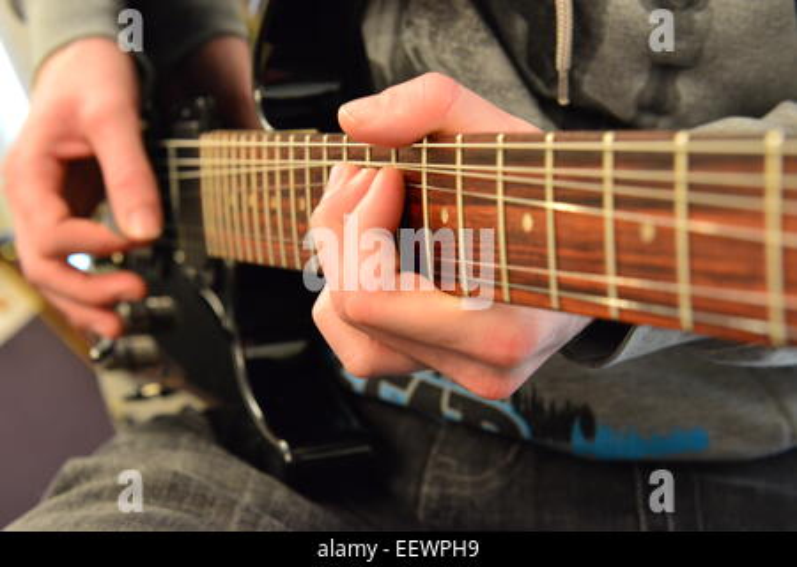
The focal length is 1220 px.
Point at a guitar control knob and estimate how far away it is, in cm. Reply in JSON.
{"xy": [126, 353], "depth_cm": 39.5}
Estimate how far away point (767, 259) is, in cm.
16.4
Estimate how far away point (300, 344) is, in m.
0.34
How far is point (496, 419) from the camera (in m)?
0.30
